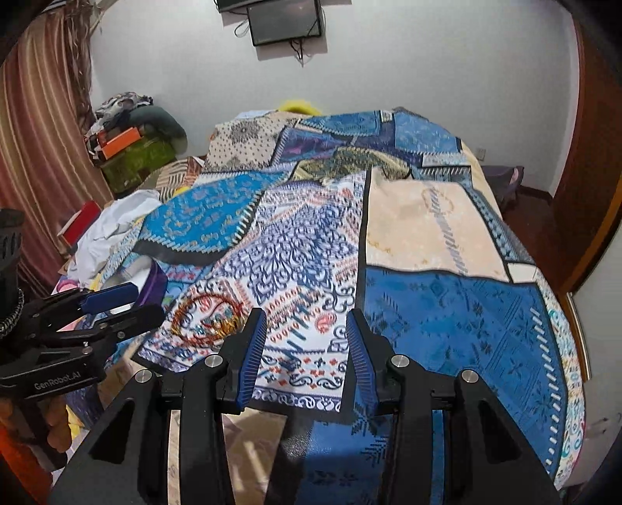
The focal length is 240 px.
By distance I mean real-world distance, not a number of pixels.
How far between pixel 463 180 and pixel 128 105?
1.92 meters

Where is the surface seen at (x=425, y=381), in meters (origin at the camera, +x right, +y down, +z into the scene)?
(0.040, 0.040, 0.063)

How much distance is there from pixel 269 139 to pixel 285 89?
90.5 centimetres

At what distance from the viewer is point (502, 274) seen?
189 mm

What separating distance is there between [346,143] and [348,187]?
0.43 meters

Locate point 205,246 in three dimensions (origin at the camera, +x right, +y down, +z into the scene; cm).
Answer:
(-13.8, -1.5, 32.1)

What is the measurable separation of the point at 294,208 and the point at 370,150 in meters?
0.31

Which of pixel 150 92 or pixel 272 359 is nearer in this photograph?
pixel 272 359

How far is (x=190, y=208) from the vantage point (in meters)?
0.38

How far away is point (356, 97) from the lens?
117.3 cm

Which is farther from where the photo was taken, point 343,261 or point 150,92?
point 150,92

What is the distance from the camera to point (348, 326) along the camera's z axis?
113 mm

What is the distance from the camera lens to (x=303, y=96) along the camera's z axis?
1226 millimetres

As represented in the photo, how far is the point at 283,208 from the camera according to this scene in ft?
1.09

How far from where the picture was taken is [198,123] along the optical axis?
1426 mm

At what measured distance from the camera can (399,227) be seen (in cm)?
26.1

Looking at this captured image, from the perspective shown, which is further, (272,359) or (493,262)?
(493,262)
